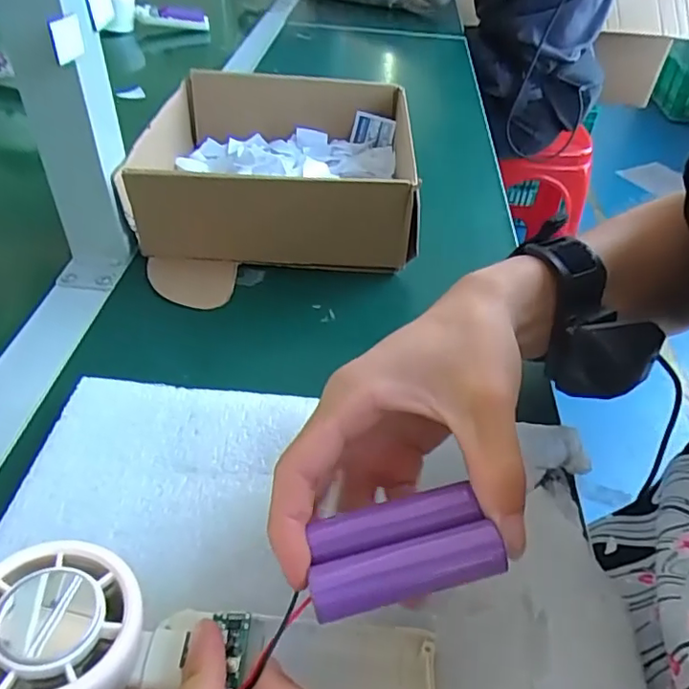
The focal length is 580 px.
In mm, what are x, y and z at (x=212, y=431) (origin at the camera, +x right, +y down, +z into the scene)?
(-70, 46, 308)

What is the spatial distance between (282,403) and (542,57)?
1115 millimetres

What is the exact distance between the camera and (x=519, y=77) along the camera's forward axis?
119.3 cm

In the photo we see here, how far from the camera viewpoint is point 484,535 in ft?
0.645

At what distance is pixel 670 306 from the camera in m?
0.334

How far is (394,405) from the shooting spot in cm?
21.4

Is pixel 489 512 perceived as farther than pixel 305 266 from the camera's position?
No

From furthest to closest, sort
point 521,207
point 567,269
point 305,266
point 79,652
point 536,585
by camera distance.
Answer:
point 521,207 > point 305,266 > point 567,269 > point 536,585 > point 79,652

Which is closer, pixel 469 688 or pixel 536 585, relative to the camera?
pixel 469 688

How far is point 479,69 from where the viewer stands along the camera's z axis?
1197 millimetres

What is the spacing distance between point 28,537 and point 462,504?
193 millimetres

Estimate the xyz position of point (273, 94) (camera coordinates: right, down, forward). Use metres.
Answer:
(-0.067, -0.235, 0.543)

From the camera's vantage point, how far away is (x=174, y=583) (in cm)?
24.7

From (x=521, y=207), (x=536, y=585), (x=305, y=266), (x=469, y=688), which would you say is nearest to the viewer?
(x=469, y=688)

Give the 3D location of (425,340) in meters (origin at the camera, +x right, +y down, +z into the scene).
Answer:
(0.032, -0.002, 0.227)

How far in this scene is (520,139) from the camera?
1.275 metres

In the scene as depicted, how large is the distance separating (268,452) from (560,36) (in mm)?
1179

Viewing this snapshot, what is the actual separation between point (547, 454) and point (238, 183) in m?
0.259

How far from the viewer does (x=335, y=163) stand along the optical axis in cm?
51.5

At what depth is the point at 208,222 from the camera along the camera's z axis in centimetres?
41.2

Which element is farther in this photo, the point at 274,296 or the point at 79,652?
the point at 274,296

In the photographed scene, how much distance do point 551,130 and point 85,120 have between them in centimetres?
117.7

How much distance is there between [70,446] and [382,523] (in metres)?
0.179
